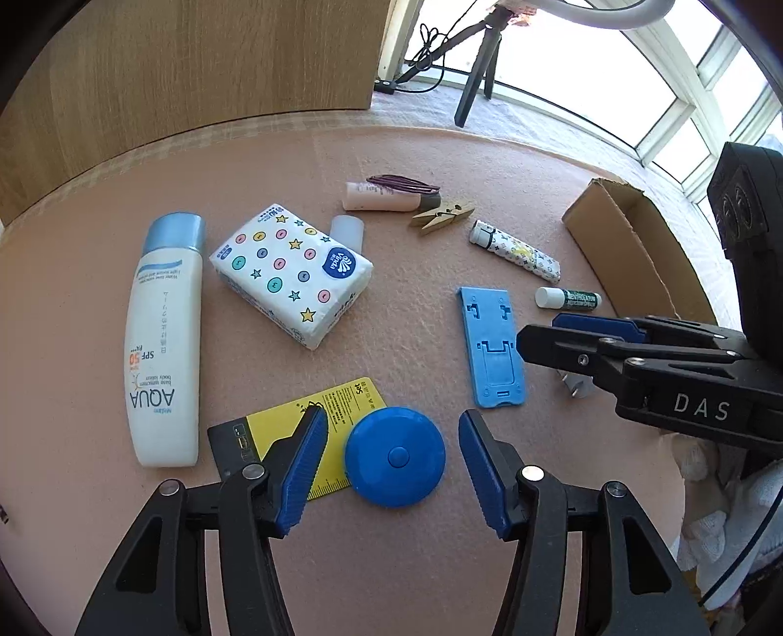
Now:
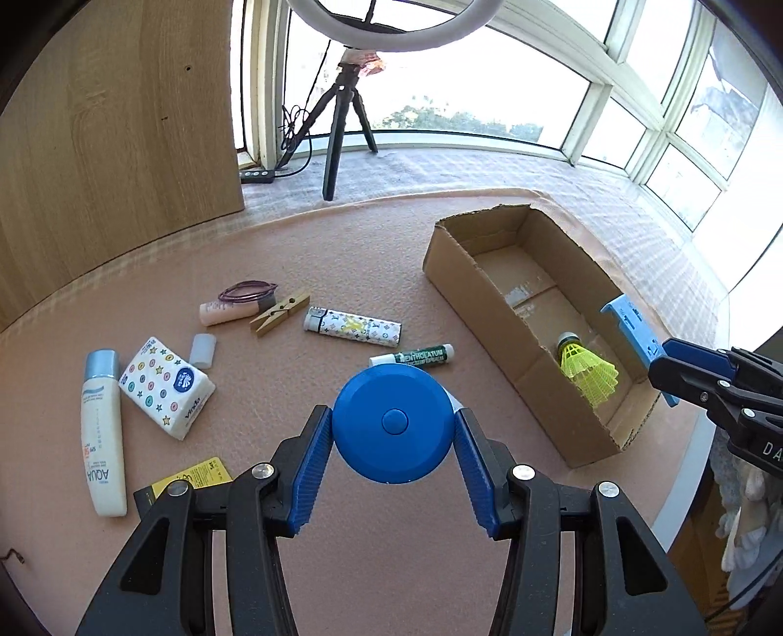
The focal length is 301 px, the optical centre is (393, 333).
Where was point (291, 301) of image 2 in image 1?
[457, 208]
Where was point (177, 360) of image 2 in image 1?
[324, 237]
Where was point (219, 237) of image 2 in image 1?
[343, 127]
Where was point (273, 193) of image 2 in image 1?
[398, 103]
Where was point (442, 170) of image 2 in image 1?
[550, 135]
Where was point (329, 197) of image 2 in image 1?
[461, 124]
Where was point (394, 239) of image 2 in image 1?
[531, 183]
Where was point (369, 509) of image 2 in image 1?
[538, 448]
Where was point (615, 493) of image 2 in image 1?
on the gripper
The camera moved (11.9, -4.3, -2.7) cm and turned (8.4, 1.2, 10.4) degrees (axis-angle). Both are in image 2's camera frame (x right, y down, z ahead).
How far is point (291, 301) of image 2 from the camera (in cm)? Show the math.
In image 1: (457, 208)
Lens distortion: too large to triangulate
Depth by eye ≈ 25.9 cm
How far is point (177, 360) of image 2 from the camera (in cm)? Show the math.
In image 1: (324, 237)
Lens distortion: too large to triangulate
Depth by eye ≈ 18.9 cm
